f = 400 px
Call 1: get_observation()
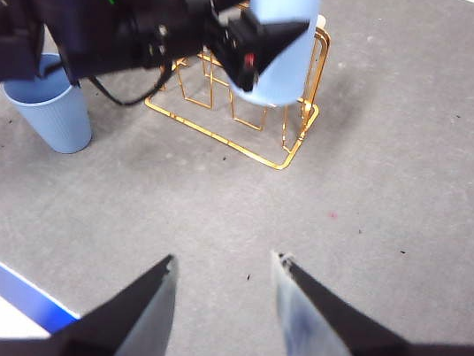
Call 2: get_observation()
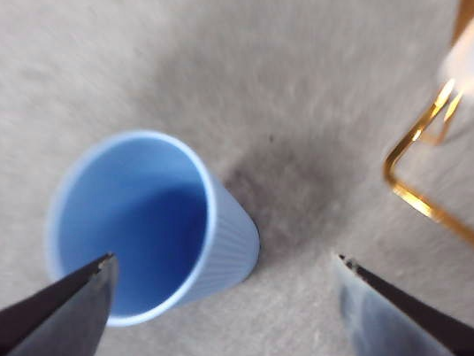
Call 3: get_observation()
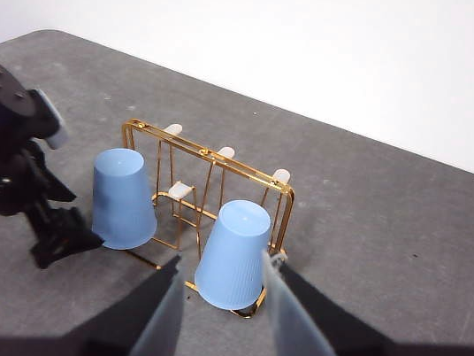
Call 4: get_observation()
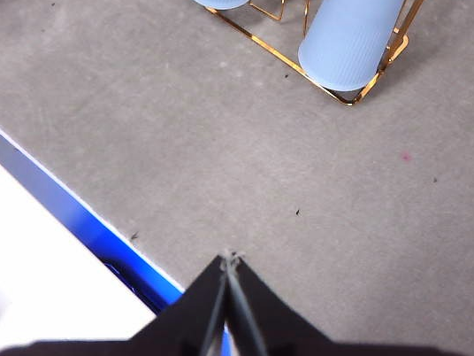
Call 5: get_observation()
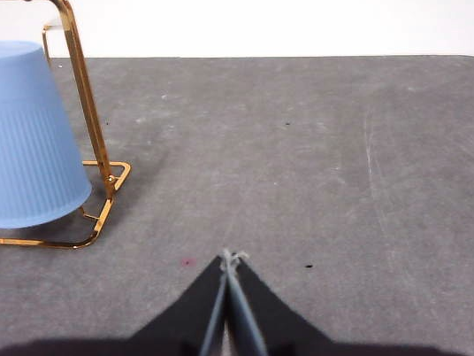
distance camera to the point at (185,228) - 0.321 m
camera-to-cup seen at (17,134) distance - 0.243 m
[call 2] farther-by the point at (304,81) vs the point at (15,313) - 0.183 m
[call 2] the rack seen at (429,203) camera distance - 0.225 m
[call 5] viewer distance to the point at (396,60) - 0.690 m
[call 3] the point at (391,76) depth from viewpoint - 0.742 m
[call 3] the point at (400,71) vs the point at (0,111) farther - the point at (400,71)
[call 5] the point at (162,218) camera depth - 0.332 m
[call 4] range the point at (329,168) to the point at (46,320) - 0.303 m
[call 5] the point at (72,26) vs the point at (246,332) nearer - the point at (246,332)
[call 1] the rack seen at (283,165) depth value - 0.522 m
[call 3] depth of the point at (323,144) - 0.785 m
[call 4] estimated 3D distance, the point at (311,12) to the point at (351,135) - 0.171 m
